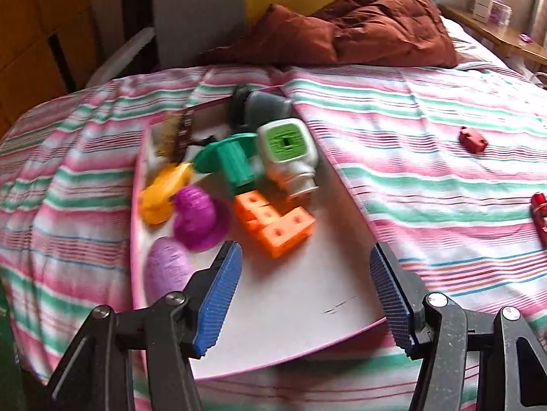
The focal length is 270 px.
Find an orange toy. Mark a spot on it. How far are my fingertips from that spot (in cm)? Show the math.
Where the fingertips would meet: at (304, 244), depth ~ 13.1 cm
Orange toy: at (291, 229), depth ~ 20.8 cm
Forward = object depth - fingertip depth = 20.8 - 13.1 = 7.7 cm
Right of the fingertips ~ -1.0 cm
Down from the fingertips ~ 0.8 cm
Total distance = sqrt(forward**2 + right**2 + down**2) = sqrt(7.7**2 + (-1.0)**2 + 0.8**2) = 7.8 cm
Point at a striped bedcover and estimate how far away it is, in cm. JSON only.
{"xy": [402, 149], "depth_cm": 30.6}
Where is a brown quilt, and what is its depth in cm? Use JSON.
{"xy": [387, 21], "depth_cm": 46.2}
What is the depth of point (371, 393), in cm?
13.9
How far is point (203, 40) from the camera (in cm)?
88.0
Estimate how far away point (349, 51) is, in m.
0.433
